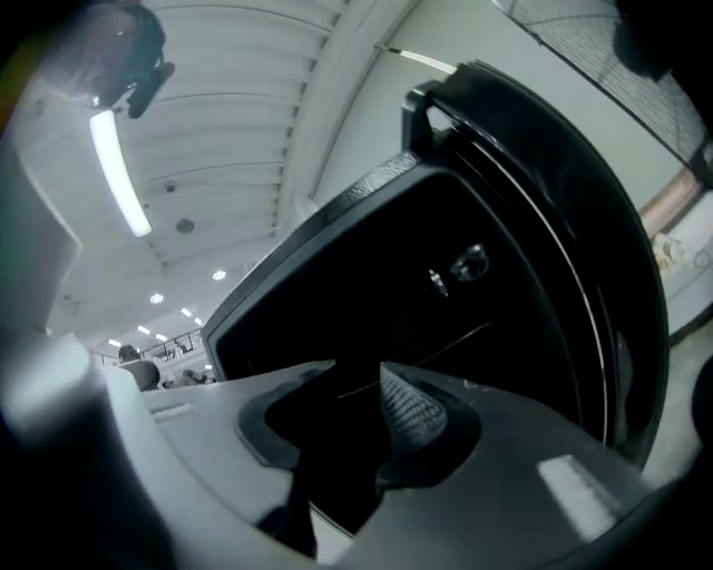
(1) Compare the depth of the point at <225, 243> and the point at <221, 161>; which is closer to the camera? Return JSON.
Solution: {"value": "point at <221, 161>"}
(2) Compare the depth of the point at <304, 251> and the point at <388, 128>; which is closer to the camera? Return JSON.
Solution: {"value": "point at <304, 251>"}
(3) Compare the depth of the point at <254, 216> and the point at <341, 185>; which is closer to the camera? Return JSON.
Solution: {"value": "point at <341, 185>"}
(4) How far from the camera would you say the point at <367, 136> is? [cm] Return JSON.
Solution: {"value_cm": 111}
